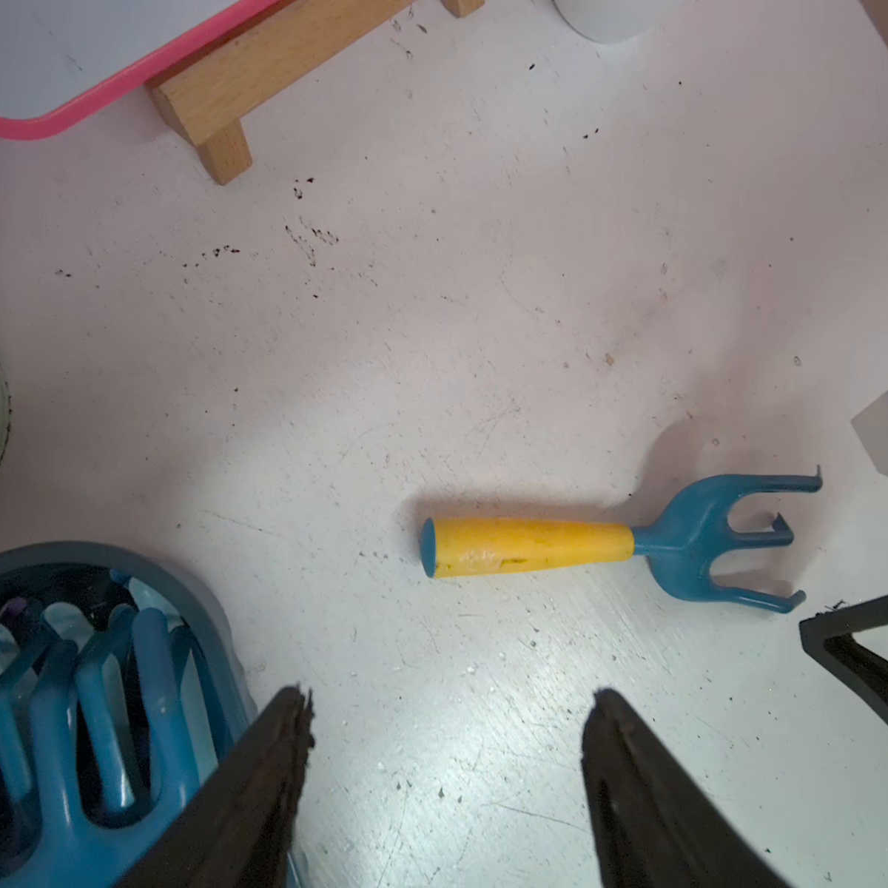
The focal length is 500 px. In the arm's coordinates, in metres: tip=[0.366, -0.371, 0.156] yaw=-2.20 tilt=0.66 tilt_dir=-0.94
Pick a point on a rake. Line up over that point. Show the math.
Rake: pixel (539, 545)
Spot straight below the gripper: (373, 604)
Gap right in the image ≈ 0.073 m
Gap up in the image ≈ 0.024 m
Image right, in the arm's axes = (cos(yaw), sin(yaw)) = (cos(-2.20), sin(-2.20)) = (-0.589, -0.808)
Image up, in the arm's axes = (-sin(yaw), cos(yaw)) = (0.808, -0.589)
Move = gap right × image right + gap up × image up = 0.073 × (-0.589, -0.808) + 0.024 × (0.808, -0.589) = (-0.024, -0.073) m
Target = tip + move = (0.366, -0.371) + (-0.024, -0.073) = (0.342, -0.444) m
Length of the move = √((-0.024)² + (-0.073)²) = 0.077 m
Lined up to begin with (within 0.02 m)? 0.077 ≥ 0.02, so no
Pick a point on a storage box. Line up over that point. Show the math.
Storage box: pixel (55, 555)
Spot straight below the gripper: (373, 604)
Gap right in the image ≈ -0.100 m
Gap up in the image ≈ 0.025 m
Image right, in the arm's axes = (cos(yaw), sin(yaw)) = (cos(-2.20), sin(-2.20)) = (-0.589, -0.808)
Image up, in the arm's axes = (-sin(yaw), cos(yaw)) = (0.808, -0.589)
Move = gap right × image right + gap up × image up = -0.100 × (-0.589, -0.808) + 0.025 × (0.808, -0.589) = (0.079, 0.066) m
Target = tip + move = (0.366, -0.371) + (0.079, 0.066) = (0.445, -0.305) m
Length of the move = √(0.079² + 0.066²) = 0.103 m
Lined up to begin with (within 0.02 m)? 0.103 ≥ 0.02, so no
